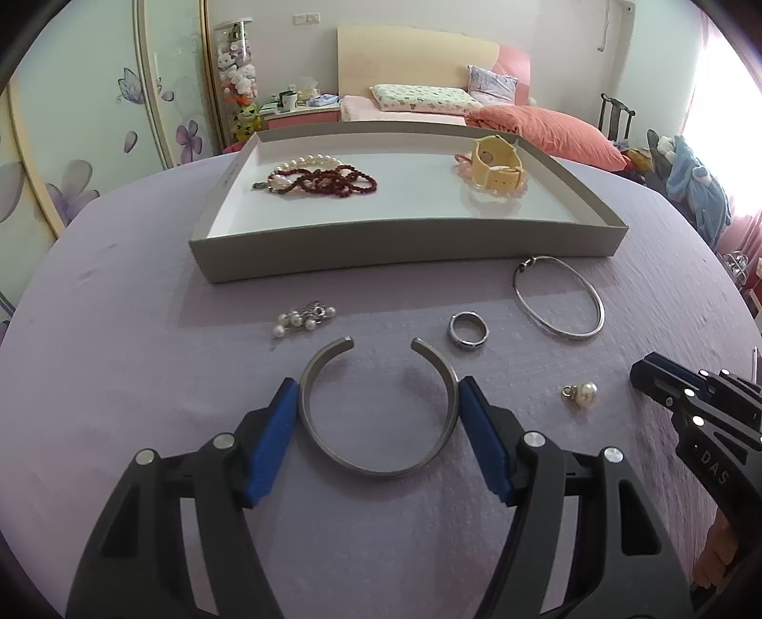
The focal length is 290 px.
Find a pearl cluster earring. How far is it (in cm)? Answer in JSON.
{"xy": [308, 316], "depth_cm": 14.9}
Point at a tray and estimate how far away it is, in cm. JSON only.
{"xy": [231, 239], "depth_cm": 13.9}
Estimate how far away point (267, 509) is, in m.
0.09
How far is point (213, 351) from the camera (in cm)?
13.5
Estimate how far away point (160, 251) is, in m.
0.19
